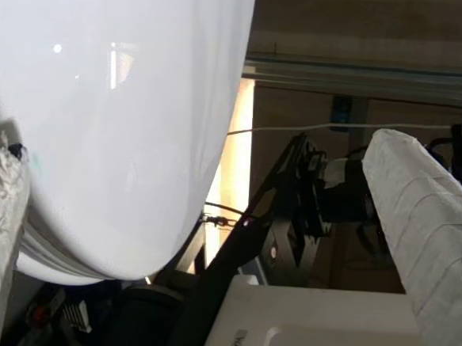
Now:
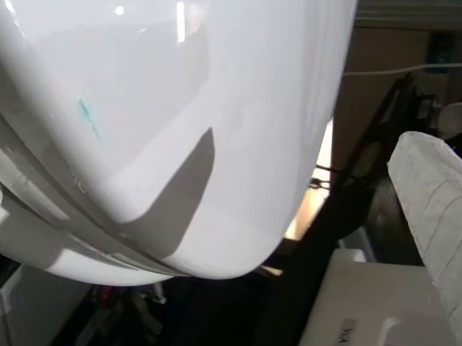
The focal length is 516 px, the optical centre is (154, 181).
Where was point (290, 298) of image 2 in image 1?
[197, 315]
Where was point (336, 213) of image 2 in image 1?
[236, 246]
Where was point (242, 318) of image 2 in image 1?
[157, 334]
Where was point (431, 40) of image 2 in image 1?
[334, 103]
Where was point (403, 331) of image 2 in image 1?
[284, 339]
